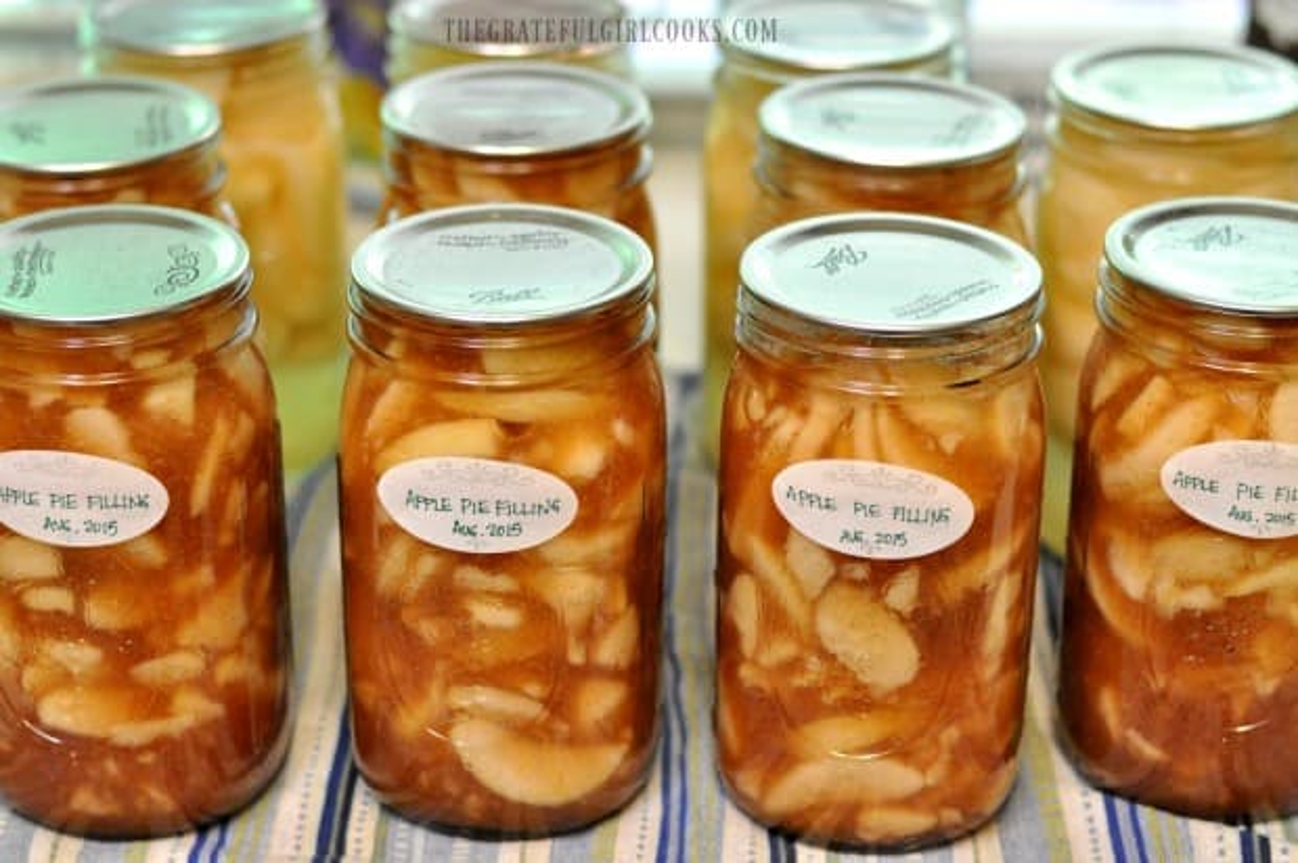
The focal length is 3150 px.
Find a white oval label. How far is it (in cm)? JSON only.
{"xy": [478, 503], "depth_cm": 92.1}
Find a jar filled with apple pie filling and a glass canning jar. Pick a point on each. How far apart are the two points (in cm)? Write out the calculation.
Jar filled with apple pie filling: pixel (503, 514), depth ≈ 92.2 cm
Glass canning jar: pixel (878, 528), depth ≈ 91.8 cm
Difference in the image plane ≈ 11.0 cm
Depth difference = 92.2 - 91.8 = 0.4 cm
Straight-line distance = sqrt(difference in the image plane^2 + depth difference^2) = sqrt(11.0^2 + 0.4^2) = 11.0 cm
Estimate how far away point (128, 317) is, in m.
0.911
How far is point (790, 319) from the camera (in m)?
0.917
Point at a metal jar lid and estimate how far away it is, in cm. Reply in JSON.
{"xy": [501, 264], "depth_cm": 96.3}
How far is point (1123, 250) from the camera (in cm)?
96.3
